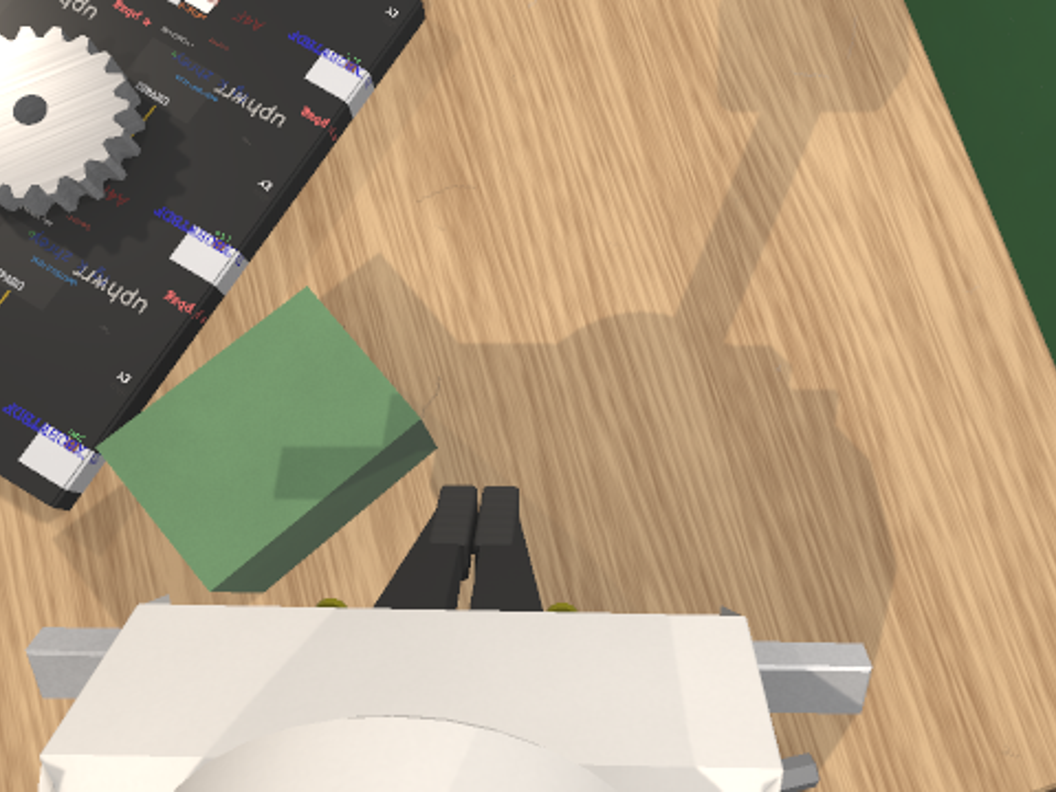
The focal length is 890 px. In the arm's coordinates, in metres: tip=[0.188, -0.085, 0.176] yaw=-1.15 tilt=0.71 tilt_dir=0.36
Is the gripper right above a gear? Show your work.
Gear: at (18, 102)
Going straight down, the gripper lands at: (493, 532)
Offset right in the image: about -0.143 m
Offset up in the image: about 0.121 m
Image right, in the arm's axes = (cos(yaw), sin(yaw)) = (cos(-1.15), sin(-1.15)) = (0.408, -0.913)
Image up, in the arm's axes = (-sin(yaw), cos(yaw)) = (0.913, 0.408)
Move = offset right * image right + offset up * image up = -0.143 * (0.408, -0.913) + 0.121 * (0.913, 0.408) = (0.052, 0.180) m
Target = tip + move = (0.188, -0.085) + (0.052, 0.180) = (0.240, 0.095) m
Distance to move = sqrt(0.052^2 + 0.180^2) = 0.187 m
Lined up (within 0.02 m)? 0.187 >= 0.02, so no
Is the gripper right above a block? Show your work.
Block: at (269, 447)
Going straight down, the gripper lands at: (493, 532)
Offset right in the image: about -0.054 m
Offset up in the image: about 0.016 m
Image right, in the arm's axes = (cos(yaw), sin(yaw)) = (cos(-1.15), sin(-1.15)) = (0.408, -0.913)
Image up, in the arm's axes = (-sin(yaw), cos(yaw)) = (0.913, 0.408)
Move = offset right * image right + offset up * image up = -0.054 * (0.408, -0.913) + 0.016 * (0.913, 0.408) = (-0.007, 0.056) m
Target = tip + move = (0.188, -0.085) + (-0.007, 0.056) = (0.181, -0.029) m
Distance to move = sqrt((-0.007)^2 + 0.056^2) = 0.056 m
Lined up (within 0.02 m)? 0.056 >= 0.02, so no
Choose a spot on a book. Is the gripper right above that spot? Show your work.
Book: at (111, 273)
Going straight down, the gripper lands at: (493, 532)
Offset right in the image: about -0.115 m
Offset up in the image: about 0.073 m
Image right, in the arm's axes = (cos(yaw), sin(yaw)) = (cos(-1.15), sin(-1.15)) = (0.408, -0.913)
Image up, in the arm's axes = (-sin(yaw), cos(yaw)) = (0.913, 0.408)
Move = offset right * image right + offset up * image up = -0.115 * (0.408, -0.913) + 0.073 * (0.913, 0.408) = (0.020, 0.135) m
Target = tip + move = (0.188, -0.085) + (0.020, 0.135) = (0.208, 0.050) m
Distance to move = sqrt(0.020^2 + 0.135^2) = 0.136 m
Lined up (within 0.02 m)? 0.136 >= 0.02, so no
